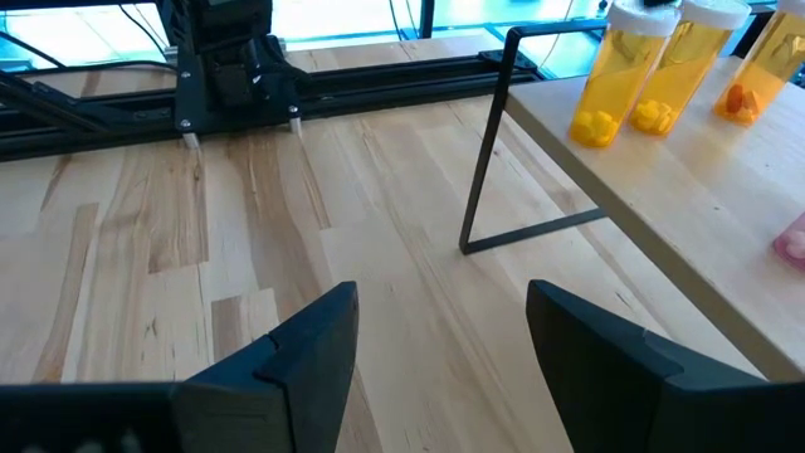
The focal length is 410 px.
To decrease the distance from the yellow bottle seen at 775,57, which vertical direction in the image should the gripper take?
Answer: Up
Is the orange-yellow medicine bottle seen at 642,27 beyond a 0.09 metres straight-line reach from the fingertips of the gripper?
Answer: Yep
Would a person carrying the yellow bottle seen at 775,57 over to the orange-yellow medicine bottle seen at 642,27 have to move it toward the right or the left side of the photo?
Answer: Left
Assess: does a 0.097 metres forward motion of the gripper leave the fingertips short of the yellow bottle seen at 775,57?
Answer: Yep
